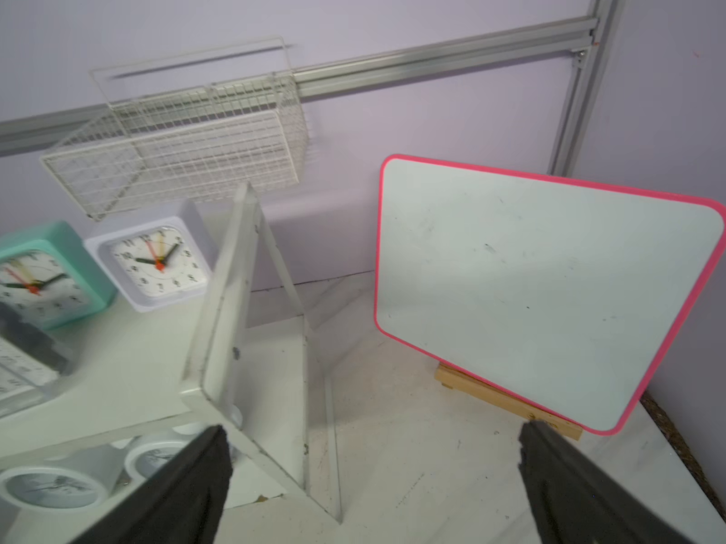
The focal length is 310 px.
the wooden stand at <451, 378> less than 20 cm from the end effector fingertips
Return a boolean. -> False
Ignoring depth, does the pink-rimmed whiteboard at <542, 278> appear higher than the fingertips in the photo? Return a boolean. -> True
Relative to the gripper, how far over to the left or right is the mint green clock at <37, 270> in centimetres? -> Left: 22.8 cm
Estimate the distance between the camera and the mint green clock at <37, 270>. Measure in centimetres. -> About 20.6 cm
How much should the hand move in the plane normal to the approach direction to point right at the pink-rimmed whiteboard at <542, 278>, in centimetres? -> Right: 19.3 cm and down: 8.1 cm
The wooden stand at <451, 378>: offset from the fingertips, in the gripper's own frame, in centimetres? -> Right: 11.5 cm, down: 25.3 cm and forward: 27.3 cm
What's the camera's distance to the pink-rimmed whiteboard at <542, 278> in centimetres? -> About 35.2 cm
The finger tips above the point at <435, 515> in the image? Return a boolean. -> True
